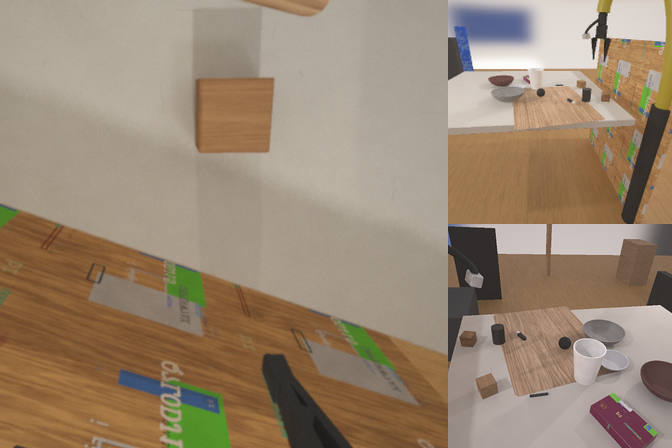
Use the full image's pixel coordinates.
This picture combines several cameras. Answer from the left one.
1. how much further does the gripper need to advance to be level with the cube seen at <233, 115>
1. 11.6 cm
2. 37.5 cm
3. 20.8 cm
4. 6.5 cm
1
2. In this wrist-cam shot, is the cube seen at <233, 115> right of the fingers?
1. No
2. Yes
2
